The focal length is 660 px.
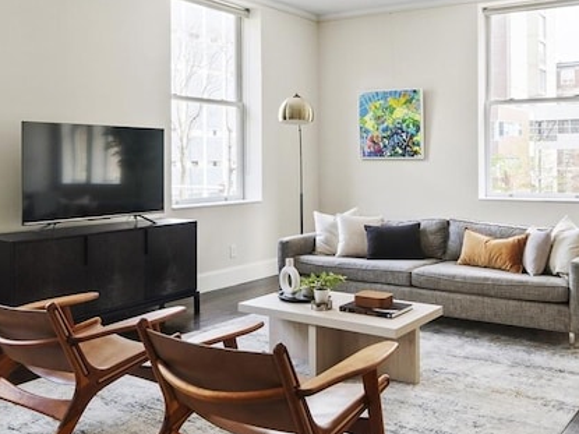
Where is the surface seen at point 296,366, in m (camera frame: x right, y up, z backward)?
(0.04, -0.90, -4.02)

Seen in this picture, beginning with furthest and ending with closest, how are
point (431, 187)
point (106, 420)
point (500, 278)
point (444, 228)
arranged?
1. point (431, 187)
2. point (444, 228)
3. point (500, 278)
4. point (106, 420)

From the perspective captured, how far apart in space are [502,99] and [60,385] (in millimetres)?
5148

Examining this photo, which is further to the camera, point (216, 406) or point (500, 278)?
point (500, 278)

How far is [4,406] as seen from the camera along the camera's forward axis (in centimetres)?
343

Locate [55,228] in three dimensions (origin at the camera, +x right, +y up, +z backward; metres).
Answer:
(-1.69, -0.08, -4.88)

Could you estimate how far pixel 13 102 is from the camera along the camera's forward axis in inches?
188

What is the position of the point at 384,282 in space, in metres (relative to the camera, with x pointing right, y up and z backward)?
(0.73, -0.50, -5.07)

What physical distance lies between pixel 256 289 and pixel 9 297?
2640 millimetres

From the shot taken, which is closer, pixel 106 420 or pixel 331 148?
pixel 106 420

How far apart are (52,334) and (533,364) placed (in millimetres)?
2761

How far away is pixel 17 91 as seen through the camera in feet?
15.7

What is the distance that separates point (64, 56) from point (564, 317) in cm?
406

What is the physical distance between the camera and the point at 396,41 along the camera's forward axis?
7.34 metres

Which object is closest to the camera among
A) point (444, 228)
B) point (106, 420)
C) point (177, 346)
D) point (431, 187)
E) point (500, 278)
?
point (177, 346)

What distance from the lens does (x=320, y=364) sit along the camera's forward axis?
12.2 feet

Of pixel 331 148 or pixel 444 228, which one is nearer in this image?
pixel 444 228

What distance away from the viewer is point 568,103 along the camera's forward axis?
255 inches

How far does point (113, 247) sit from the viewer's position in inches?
192

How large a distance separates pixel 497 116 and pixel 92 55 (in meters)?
4.08

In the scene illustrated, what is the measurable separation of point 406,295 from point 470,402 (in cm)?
161

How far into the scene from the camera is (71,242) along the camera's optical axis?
15.0 ft

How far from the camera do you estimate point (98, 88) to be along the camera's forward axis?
537cm
